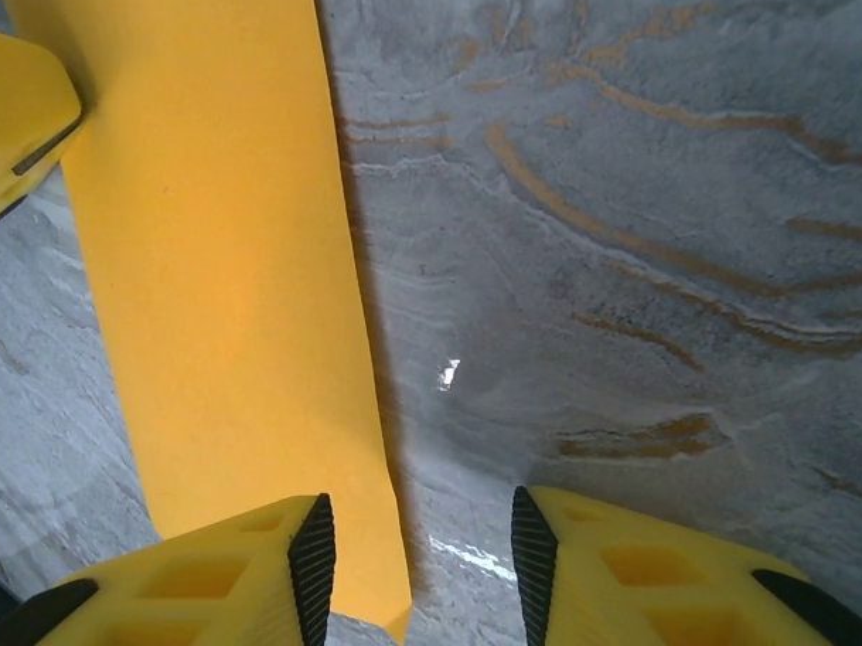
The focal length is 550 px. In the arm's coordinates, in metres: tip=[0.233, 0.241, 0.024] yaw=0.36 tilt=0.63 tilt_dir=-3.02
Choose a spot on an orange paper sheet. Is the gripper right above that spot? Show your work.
Orange paper sheet: pixel (203, 160)
Spot straight below the gripper: (458, 482)
Error right in the image ≈ -0.060 m
Error up in the image ≈ 0.058 m
Image right, in the arm's axes = (cos(yaw), sin(yaw)) = (cos(0.36), sin(0.36)) = (0.936, 0.352)
Image up, in the arm's axes = (-sin(yaw), cos(yaw)) = (-0.352, 0.936)
Move = error right * image right + error up * image up = -0.060 * (0.936, 0.352) + 0.058 * (-0.352, 0.936) = (-0.077, 0.033) m
Target = tip + move = (0.233, 0.241) + (-0.077, 0.033) = (0.156, 0.274) m
Distance to move = sqrt((-0.077)^2 + 0.033^2) = 0.084 m
Lined up (within 0.02 m)? 0.084 >= 0.02, so no
